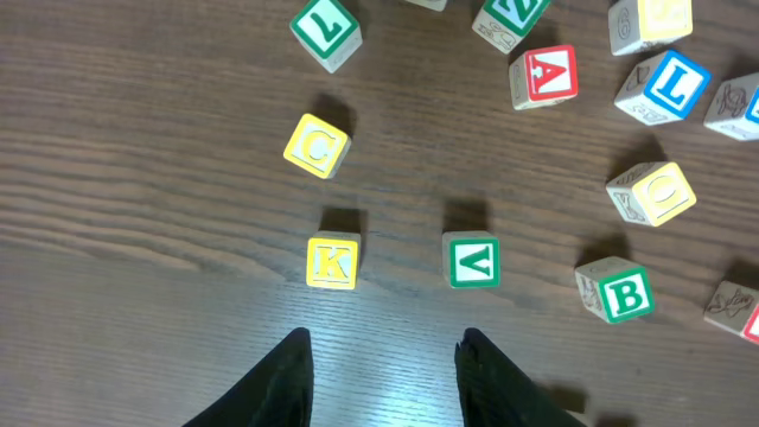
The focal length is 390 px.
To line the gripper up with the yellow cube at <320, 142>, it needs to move 0.036 meters to the left.
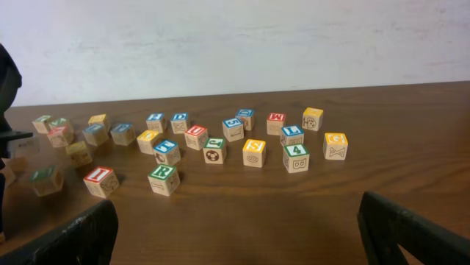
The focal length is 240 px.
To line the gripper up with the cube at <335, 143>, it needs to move 0.152 meters to the right.
